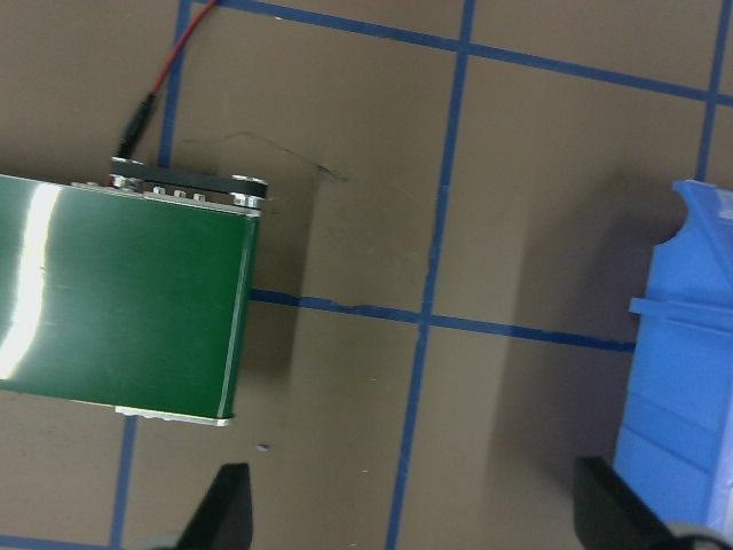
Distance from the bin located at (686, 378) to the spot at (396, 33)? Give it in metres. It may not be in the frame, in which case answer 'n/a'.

Roughly 0.363 metres.

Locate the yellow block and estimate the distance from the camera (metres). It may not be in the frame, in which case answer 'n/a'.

n/a

